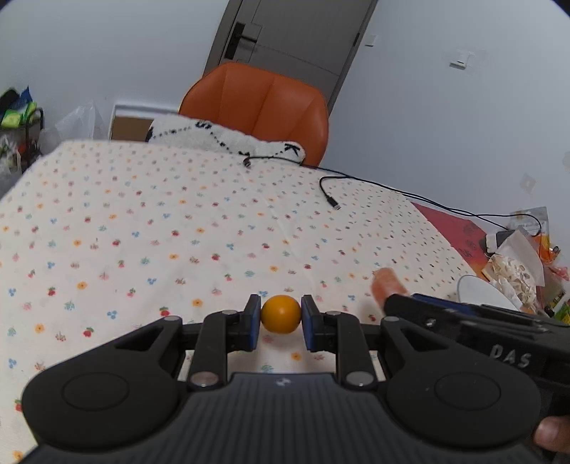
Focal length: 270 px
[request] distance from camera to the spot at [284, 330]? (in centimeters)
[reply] 13.4 cm from the camera.
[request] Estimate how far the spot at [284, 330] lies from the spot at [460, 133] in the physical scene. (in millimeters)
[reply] Around 1121 mm, point to point.
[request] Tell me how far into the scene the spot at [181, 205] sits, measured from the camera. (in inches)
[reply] 10.5 in.
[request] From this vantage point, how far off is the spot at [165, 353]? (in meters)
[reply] Roughly 0.072 m from the viewpoint.
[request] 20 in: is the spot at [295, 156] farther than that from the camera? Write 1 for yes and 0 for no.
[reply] 1
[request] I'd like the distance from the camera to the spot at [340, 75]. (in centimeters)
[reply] 150.1 cm or so.
